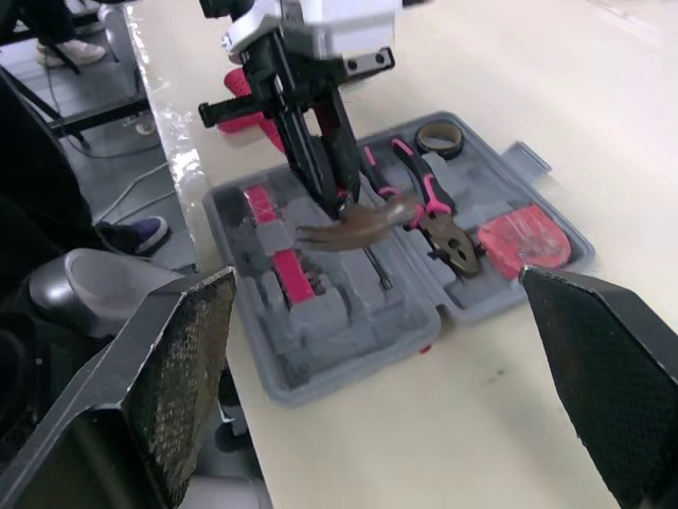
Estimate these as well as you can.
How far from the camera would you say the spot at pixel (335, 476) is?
22.9 centimeters
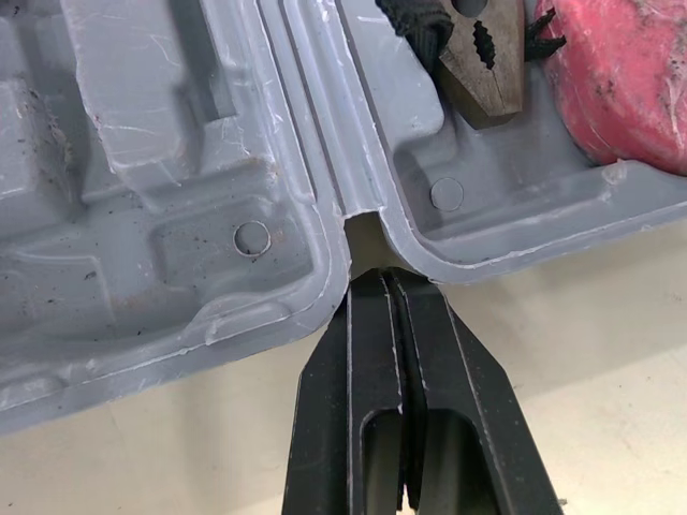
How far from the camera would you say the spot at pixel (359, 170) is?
8.5 centimeters
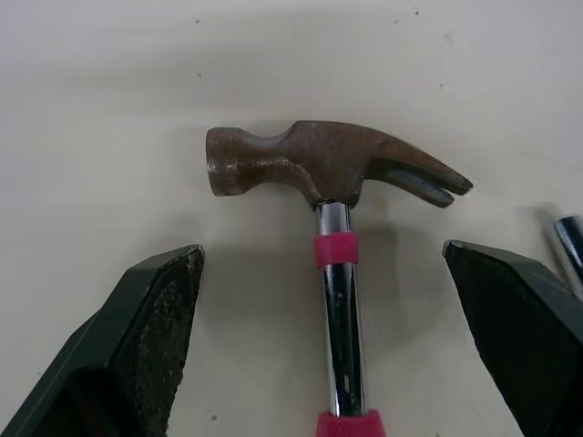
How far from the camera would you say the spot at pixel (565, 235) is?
10.5 centimeters
